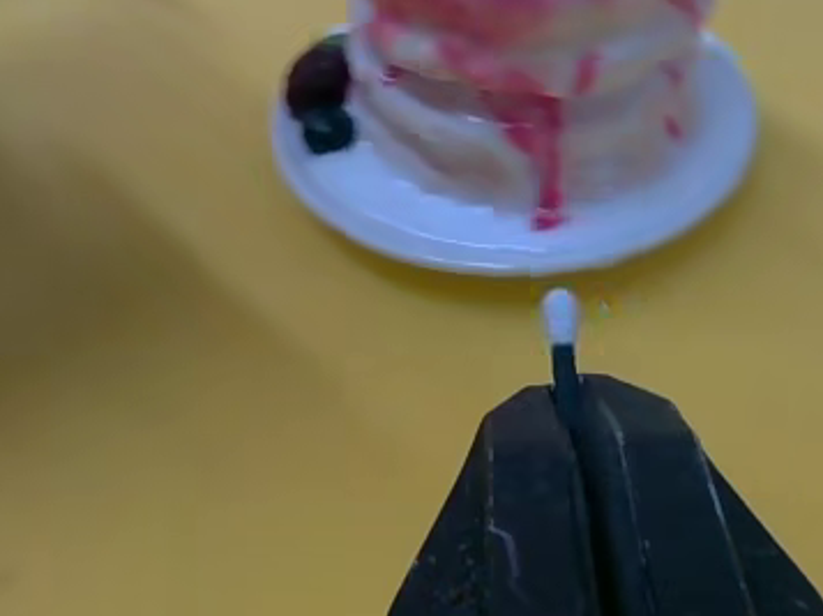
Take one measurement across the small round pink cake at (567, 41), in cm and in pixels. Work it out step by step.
Physical size ≈ 8.2 cm
Opposite edges: (346, 41), (699, 41)
Size in pixels = 699 - 346 = 353 px
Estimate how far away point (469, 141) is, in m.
0.20
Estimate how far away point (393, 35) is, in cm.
19.8
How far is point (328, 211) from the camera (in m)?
0.21
